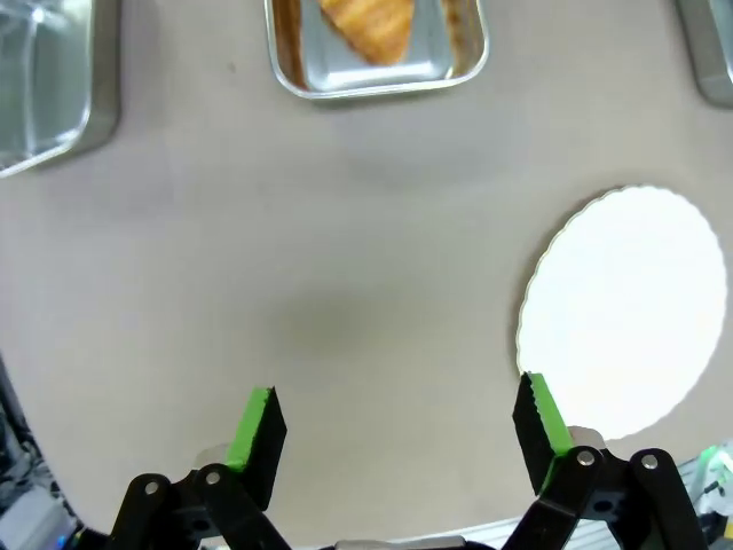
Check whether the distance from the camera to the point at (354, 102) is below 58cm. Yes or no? yes
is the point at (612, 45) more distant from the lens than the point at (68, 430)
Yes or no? no
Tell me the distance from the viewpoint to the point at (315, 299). approx. 29.9cm
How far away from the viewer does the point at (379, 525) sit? approx. 34.7cm
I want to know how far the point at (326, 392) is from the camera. approx. 31.4cm
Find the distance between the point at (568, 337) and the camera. approx. 29.8cm
